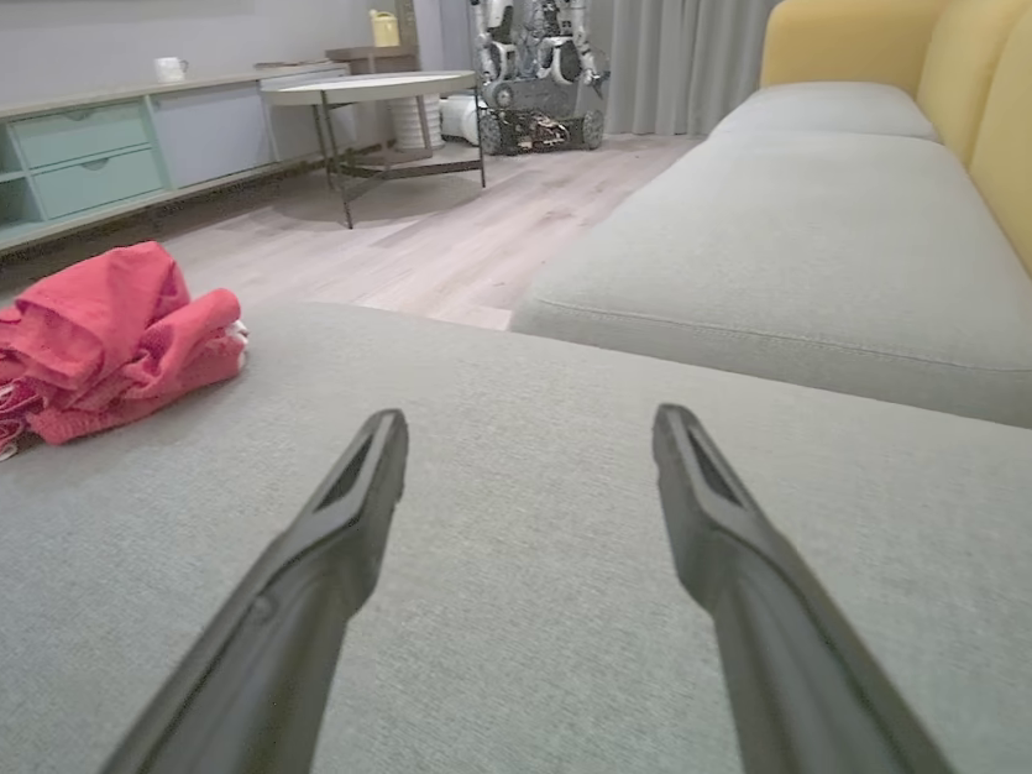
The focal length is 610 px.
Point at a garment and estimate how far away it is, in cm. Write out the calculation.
Position in the image: (95, 348)
Edge pixels: (61, 271), (126, 425)
Size in the image = √((126 − 61)² + (425 − 271)²) = 167 px
Real size ≈ 11.5 cm
Distance from the camera = focal length × real size / size in the image = 610 × 11.5 / 167 = 42.0 cm
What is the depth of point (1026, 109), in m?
0.925
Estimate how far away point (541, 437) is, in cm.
37.5
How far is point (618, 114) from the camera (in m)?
3.753
